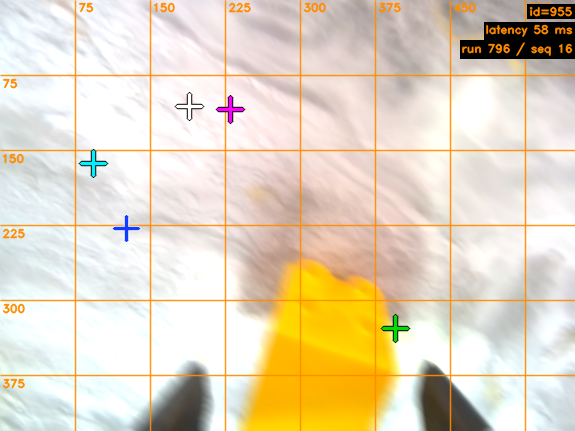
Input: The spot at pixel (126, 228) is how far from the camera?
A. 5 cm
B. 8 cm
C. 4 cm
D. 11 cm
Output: D
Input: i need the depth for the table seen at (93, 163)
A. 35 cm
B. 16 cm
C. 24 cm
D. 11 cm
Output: D
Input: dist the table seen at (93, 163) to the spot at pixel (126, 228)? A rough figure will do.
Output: 2 cm
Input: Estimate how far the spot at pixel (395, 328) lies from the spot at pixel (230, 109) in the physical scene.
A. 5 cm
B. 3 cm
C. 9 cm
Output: C
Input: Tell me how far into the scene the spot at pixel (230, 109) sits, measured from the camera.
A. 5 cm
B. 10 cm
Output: B
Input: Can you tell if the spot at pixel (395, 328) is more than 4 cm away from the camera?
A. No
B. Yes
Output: B
